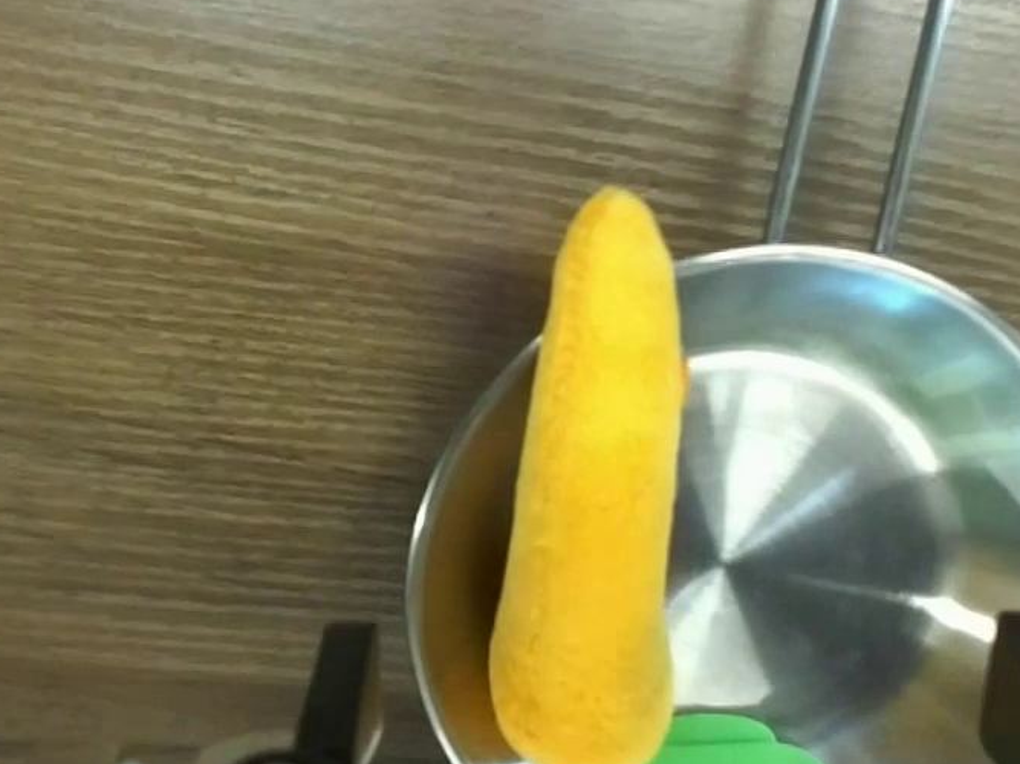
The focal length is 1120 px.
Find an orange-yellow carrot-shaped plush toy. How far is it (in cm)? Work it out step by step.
Position in the image: (578, 653)
Edges: (517, 480), (674, 487)
Apparent span = √((674 - 517)² + (487 - 480)²) = 157 px
Physical span ≈ 2.7 cm
Depth = focal length × physical span / apparent span = 1120 × 2.7 / 157 = 19.3 cm
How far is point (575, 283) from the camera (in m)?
0.19
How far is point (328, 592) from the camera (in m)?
0.25
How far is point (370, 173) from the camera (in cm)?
22.4
